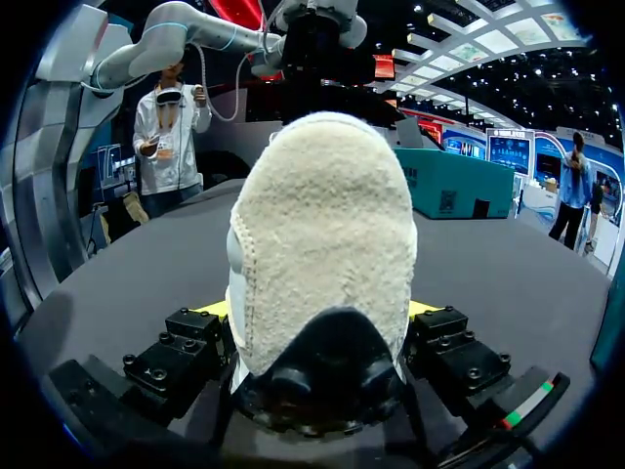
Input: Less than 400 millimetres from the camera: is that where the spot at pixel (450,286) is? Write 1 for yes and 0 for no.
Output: 1
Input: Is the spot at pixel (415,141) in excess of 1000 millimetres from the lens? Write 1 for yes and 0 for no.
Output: 0
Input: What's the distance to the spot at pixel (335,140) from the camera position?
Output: About 61 millimetres.
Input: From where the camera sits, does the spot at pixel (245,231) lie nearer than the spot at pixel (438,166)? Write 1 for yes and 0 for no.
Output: 1
